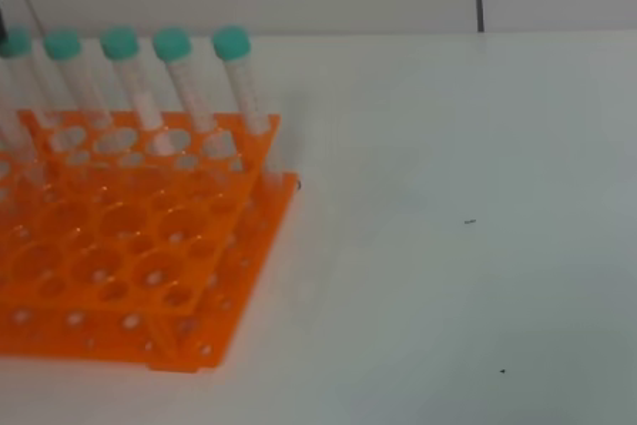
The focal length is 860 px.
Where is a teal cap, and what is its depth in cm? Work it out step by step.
Location: (231, 39)
Endpoints: (213, 47), (248, 38)
Size in pixels = √((248 − 213)² + (47 − 38)²) = 36 px
True size ≈ 2.0 cm
Distance from the camera = focal length × true size / size in pixels = 860 × 2.0 / 36 = 47.8 cm
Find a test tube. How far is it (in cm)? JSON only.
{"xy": [120, 42], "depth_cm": 51.4}
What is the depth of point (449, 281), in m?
0.526
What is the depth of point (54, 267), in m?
0.482
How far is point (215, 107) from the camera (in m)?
0.661
